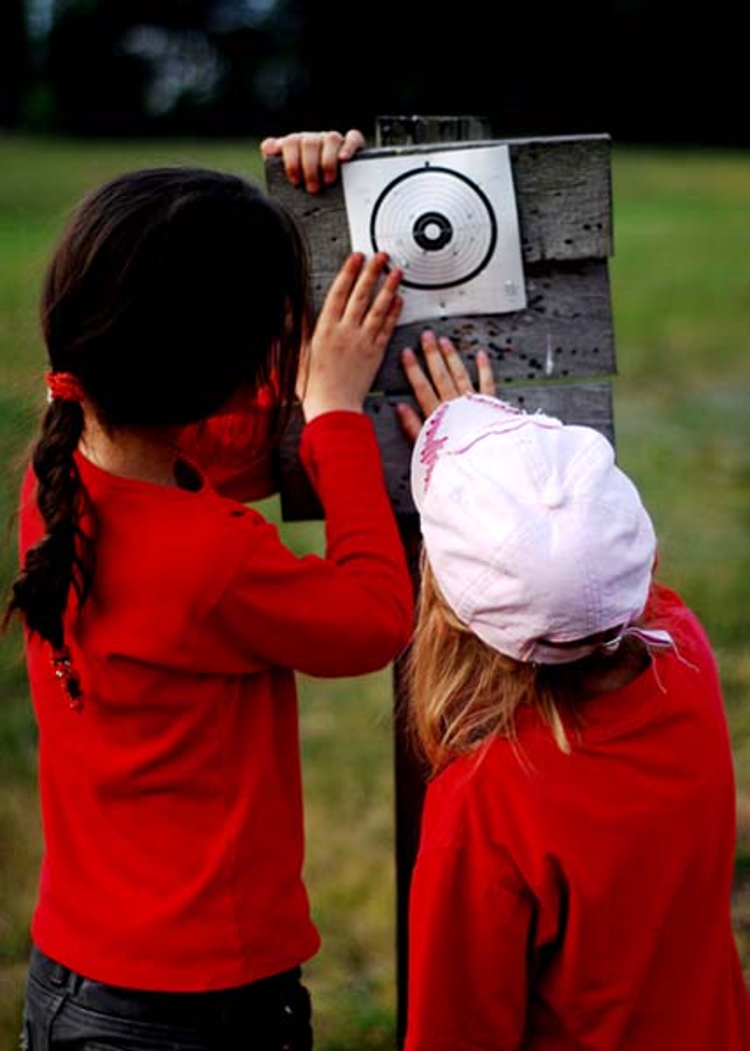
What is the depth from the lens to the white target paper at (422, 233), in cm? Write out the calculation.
Edges: (418, 148), (437, 319)
Actual size across the view ≈ 15.7 cm
Apparent size = √((437 - 418)² + (319 - 148)²) = 172 px
Focal length ≈ 4680 px
Depth = focal length · actual size / apparent size = 4680 · 15.7 / 172 = 427.2 cm
